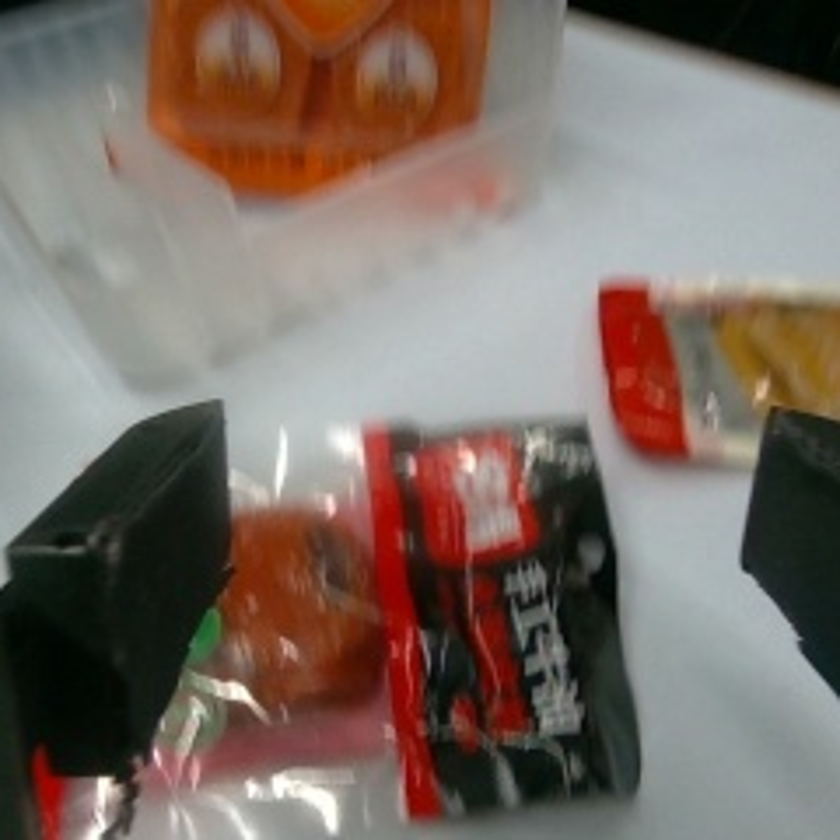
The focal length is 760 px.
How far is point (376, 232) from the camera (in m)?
0.30
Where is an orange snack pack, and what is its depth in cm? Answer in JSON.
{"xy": [302, 85], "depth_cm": 33.1}
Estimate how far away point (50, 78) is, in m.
0.32
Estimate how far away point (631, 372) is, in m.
0.25
